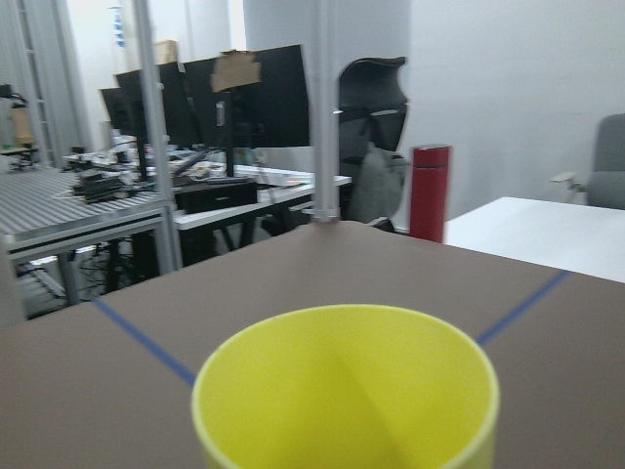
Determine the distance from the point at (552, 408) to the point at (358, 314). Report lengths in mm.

300

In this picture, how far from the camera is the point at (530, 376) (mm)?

389

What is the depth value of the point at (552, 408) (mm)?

350

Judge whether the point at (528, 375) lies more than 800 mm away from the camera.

no

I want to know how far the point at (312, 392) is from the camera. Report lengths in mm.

135

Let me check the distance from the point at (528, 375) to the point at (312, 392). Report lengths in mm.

325

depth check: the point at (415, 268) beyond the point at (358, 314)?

yes

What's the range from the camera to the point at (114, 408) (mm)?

371

